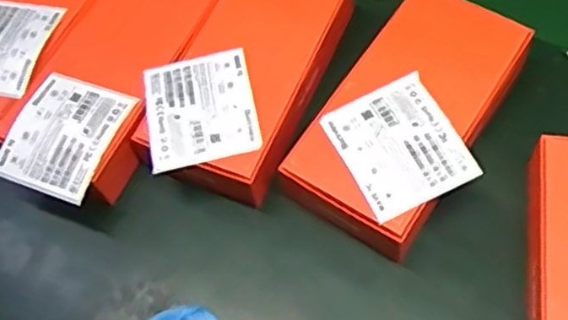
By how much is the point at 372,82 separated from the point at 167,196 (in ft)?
0.532

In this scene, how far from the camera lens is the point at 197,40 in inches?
18.83

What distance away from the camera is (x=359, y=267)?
41.5cm

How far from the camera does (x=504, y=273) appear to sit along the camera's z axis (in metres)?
0.418

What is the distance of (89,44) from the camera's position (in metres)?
0.518

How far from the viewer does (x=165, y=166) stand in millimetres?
434

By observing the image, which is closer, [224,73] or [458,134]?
[458,134]

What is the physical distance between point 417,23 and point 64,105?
0.255 meters

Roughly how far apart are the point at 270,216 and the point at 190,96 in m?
0.099

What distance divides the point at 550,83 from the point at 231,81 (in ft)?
0.753

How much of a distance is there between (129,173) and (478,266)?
245mm

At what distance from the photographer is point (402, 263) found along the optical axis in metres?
0.416

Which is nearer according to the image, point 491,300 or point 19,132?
point 491,300

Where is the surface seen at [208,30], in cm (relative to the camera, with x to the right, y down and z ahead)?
(-5.6, -9.5, 48.2)

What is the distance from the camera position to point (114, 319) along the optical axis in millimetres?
424

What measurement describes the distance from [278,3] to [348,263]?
19.5 cm

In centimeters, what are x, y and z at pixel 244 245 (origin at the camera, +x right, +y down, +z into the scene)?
(-2.6, 5.6, 43.9)

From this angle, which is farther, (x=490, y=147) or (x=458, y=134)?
(x=490, y=147)

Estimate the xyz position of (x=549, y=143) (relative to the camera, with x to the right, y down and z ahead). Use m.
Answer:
(0.164, -0.011, 0.404)

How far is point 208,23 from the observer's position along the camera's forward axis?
1.595 ft

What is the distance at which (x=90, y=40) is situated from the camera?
1.699 feet
